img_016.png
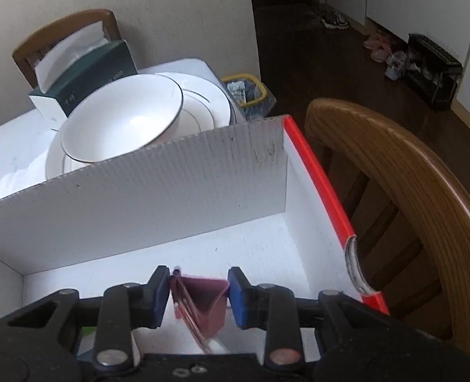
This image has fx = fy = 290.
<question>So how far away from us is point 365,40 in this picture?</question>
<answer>194.5 centimetres.</answer>
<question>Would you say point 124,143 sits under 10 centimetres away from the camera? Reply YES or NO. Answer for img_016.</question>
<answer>NO.</answer>
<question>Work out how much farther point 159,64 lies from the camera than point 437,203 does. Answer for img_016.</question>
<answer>84.8 centimetres.</answer>
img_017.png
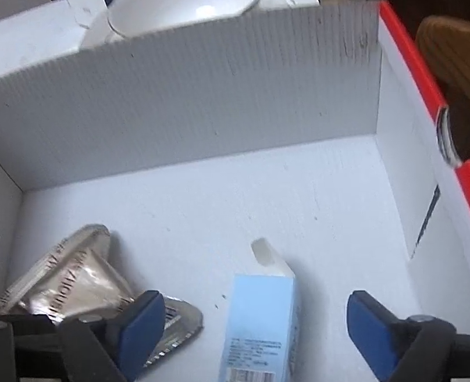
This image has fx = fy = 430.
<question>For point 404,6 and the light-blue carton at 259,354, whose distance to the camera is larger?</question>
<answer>Point 404,6.</answer>
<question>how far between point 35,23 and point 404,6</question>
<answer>161.8 centimetres.</answer>
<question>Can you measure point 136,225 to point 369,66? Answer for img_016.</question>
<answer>199.5 centimetres.</answer>
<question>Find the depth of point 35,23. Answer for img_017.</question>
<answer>51.1 centimetres.</answer>
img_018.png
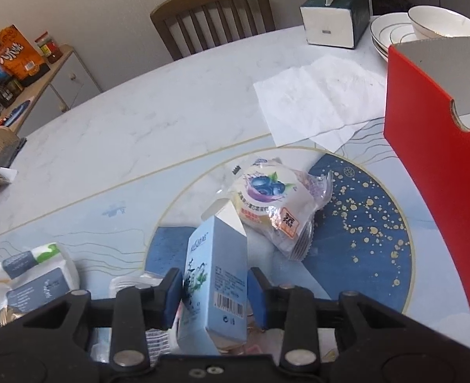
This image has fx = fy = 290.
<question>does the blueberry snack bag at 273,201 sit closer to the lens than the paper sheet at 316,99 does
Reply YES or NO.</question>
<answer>YES.</answer>
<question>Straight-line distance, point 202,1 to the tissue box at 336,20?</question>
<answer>75.9 centimetres.</answer>
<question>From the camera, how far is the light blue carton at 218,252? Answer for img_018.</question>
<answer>14.1 centimetres.</answer>
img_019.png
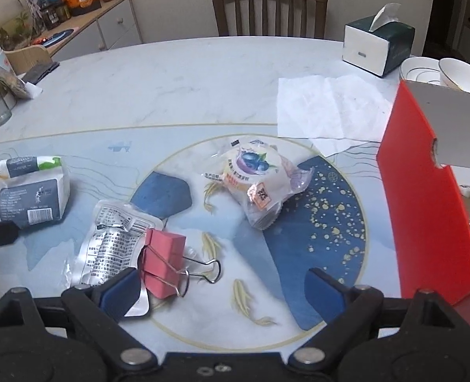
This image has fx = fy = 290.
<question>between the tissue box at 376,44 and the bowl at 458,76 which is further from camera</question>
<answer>The tissue box.</answer>
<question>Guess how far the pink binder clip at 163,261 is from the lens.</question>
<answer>21.9 centimetres.</answer>
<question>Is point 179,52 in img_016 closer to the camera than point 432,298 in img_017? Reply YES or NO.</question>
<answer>NO.</answer>
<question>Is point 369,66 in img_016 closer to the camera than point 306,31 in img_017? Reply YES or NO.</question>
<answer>NO.</answer>
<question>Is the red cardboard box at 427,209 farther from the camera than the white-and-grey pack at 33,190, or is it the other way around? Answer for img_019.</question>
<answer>The white-and-grey pack.</answer>
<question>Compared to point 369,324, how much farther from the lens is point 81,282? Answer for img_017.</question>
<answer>10.3 centimetres.</answer>
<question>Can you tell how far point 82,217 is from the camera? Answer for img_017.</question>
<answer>29.6 centimetres.</answer>
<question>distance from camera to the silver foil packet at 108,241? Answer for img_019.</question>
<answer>23.4 centimetres.</answer>
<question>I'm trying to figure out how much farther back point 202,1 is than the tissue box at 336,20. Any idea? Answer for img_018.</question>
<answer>54.9 centimetres.</answer>
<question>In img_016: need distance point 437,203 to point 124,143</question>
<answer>30.7 centimetres.</answer>
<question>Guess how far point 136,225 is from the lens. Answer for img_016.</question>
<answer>22.2 centimetres.</answer>
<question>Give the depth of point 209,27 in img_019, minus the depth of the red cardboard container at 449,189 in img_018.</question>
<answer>93.9 centimetres.</answer>
